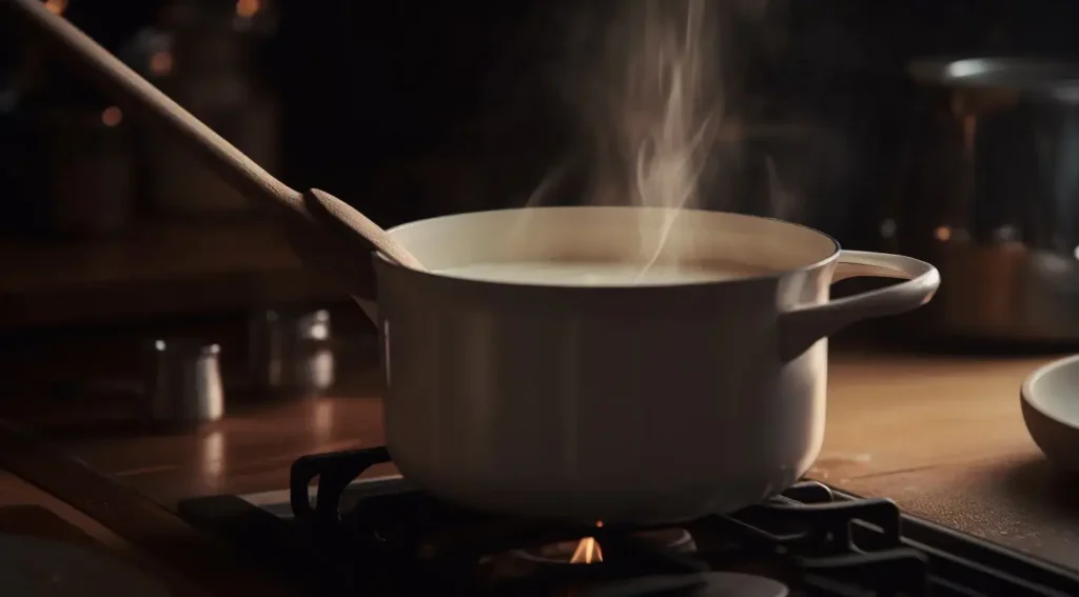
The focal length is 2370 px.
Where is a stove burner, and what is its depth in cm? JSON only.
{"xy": [571, 548], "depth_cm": 109.7}
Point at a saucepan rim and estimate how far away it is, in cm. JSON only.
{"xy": [616, 286], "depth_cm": 96.5}
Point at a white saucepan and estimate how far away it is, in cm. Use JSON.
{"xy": [618, 358], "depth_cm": 97.3}
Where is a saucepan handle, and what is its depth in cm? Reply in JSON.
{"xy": [859, 305], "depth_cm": 100.1}
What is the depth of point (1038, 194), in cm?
147.8
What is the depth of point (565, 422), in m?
0.982
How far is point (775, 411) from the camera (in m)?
1.009
